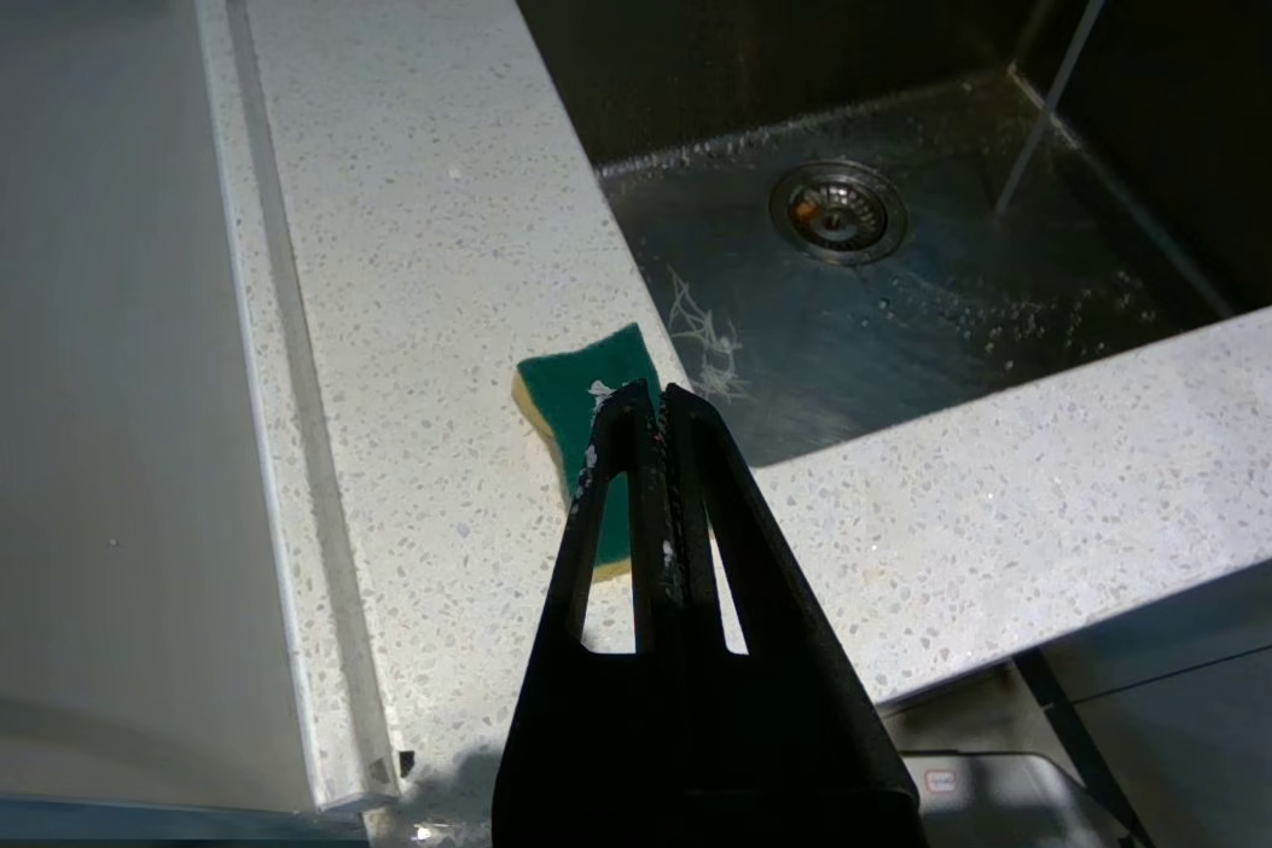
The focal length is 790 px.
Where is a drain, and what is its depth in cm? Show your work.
Location: (837, 213)
Opposite edges: (771, 213), (905, 213)
Size in pixels = 905 - 771 = 134 px
Actual size: about 11.1 cm
Depth = focal length * actual size / size in pixels = 790 * 11.1 / 134 = 65.4 cm
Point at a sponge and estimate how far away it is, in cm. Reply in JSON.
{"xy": [564, 382], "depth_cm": 31.9}
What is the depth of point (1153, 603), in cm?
28.6
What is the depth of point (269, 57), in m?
0.449
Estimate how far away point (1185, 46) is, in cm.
57.0
